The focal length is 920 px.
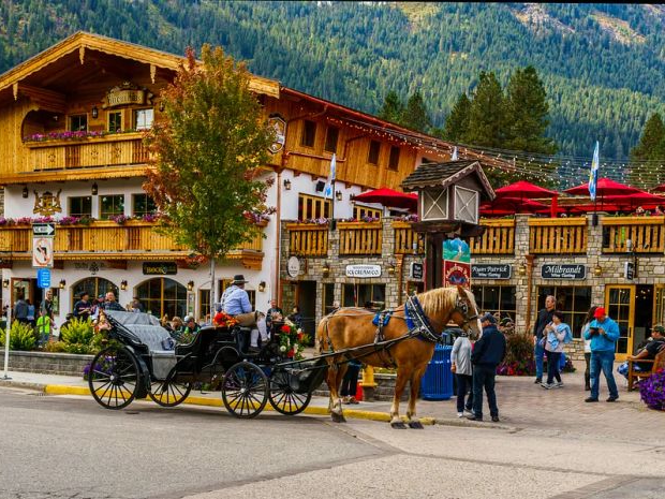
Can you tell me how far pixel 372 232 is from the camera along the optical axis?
100ft

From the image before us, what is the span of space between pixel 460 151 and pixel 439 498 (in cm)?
3251

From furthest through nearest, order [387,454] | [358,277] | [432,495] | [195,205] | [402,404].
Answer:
1. [358,277]
2. [195,205]
3. [402,404]
4. [387,454]
5. [432,495]

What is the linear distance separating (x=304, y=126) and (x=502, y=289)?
9.52 meters

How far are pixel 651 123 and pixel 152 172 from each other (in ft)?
188

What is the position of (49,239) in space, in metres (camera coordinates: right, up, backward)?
(-5.91, 0.20, -19.22)

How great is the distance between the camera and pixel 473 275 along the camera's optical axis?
2850cm

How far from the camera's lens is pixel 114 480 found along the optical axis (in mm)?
8488

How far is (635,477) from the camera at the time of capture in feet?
30.8

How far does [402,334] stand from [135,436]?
4.17 metres

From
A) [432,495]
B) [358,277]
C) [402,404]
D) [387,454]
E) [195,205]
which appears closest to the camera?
[432,495]

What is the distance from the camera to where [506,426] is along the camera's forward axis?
13748mm

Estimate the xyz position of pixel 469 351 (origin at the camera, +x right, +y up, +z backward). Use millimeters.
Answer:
(2165, -1613, -14649)

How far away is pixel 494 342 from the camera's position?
14208 mm

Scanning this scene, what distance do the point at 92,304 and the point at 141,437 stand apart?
51.7ft

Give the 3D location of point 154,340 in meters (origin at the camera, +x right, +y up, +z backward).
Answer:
(-2.89, -1.48, -14.98)

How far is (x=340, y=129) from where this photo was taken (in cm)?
3473

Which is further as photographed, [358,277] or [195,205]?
[358,277]

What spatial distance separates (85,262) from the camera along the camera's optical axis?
34.8m

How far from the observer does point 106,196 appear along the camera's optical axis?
34728 mm

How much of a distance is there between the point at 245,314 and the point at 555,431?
4.81m

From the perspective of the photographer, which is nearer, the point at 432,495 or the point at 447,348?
the point at 432,495
